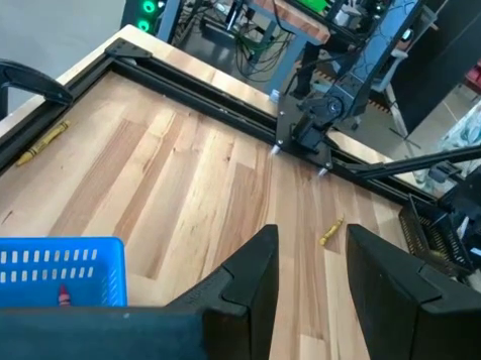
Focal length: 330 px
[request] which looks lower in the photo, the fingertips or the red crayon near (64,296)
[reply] The red crayon near (64,296)
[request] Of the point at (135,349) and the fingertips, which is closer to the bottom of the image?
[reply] The point at (135,349)
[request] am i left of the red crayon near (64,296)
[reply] No
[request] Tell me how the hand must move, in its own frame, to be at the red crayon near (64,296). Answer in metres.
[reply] 0.209 metres left, 0.139 metres down, 0.141 metres forward
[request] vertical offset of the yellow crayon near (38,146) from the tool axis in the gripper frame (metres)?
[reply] 0.032 metres down
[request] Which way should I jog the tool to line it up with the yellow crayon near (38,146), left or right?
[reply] Left
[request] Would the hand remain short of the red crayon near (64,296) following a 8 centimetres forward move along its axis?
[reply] Yes
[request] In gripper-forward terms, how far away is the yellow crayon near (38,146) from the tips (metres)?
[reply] 0.271 metres
